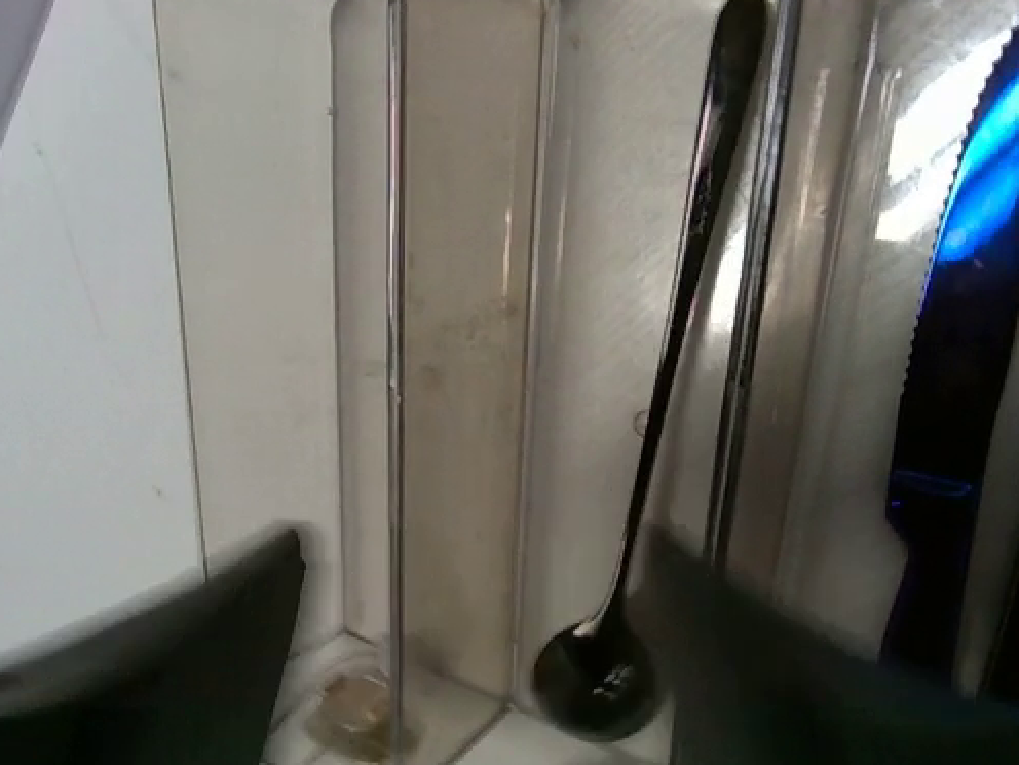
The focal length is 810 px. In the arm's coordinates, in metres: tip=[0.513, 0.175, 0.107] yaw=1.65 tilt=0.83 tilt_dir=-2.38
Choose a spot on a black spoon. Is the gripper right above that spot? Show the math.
Black spoon: at (600, 679)
Going straight down, the gripper lands at: (673, 444)
Error right in the image ≈ -0.015 m
Error up in the image ≈ -0.075 m
Image right, in the arm's axes = (cos(yaw), sin(yaw)) = (cos(1.65), sin(1.65)) = (-0.079, 0.997)
Image up, in the arm's axes = (-sin(yaw), cos(yaw)) = (-0.997, -0.079)
Move = error right · image right + error up · image up = -0.015 · (-0.079, 0.997) + (-0.075) · (-0.997, -0.079) = (0.076, -0.009) m
Goal = tip + move = (0.513, 0.175) + (0.076, -0.009) = (0.589, 0.166) m
Length of the move = √(0.076² + (-0.009)²) = 0.077 m
Lined up (within 0.02 m)? 0.077 ≥ 0.02, so no
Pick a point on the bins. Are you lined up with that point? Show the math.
Bins: at (395, 258)
Going straight down, the gripper lands at: (673, 444)
Error right in the image ≈ -0.040 m
Error up in the image ≈ 0.049 m
Image right, in the arm's axes = (cos(yaw), sin(yaw)) = (cos(1.65), sin(1.65)) = (-0.079, 0.997)
Image up, in the arm's axes = (-sin(yaw), cos(yaw)) = (-0.997, -0.079)
Move = error right · image right + error up · image up = -0.040 · (-0.079, 0.997) + 0.049 · (-0.997, -0.079) = (-0.046, -0.044) m
Goal = tip + move = (0.513, 0.175) + (-0.046, -0.044) = (0.467, 0.131) m
Length of the move = √((-0.046)² + (-0.044)²) = 0.064 m
Lined up (within 0.02 m)? 0.064 ≥ 0.02, so no
